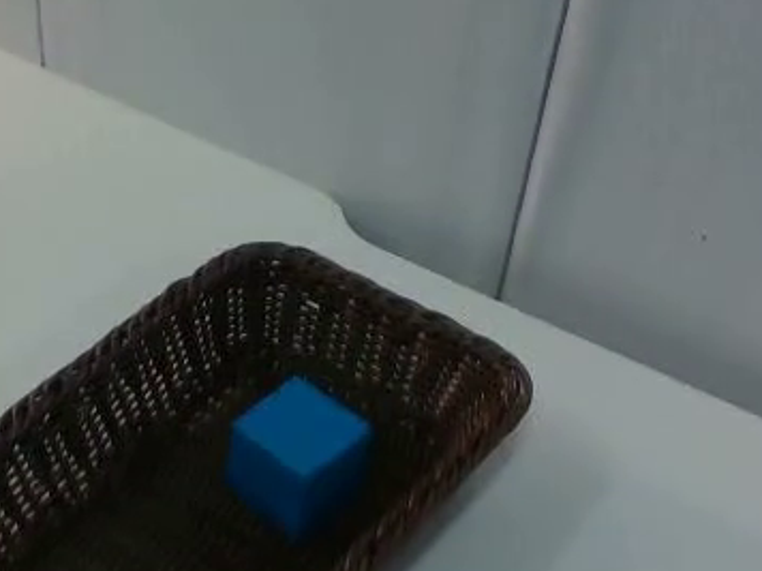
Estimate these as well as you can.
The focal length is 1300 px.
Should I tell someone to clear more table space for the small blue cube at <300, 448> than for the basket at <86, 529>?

no

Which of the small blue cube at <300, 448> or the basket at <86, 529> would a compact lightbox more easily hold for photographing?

the small blue cube

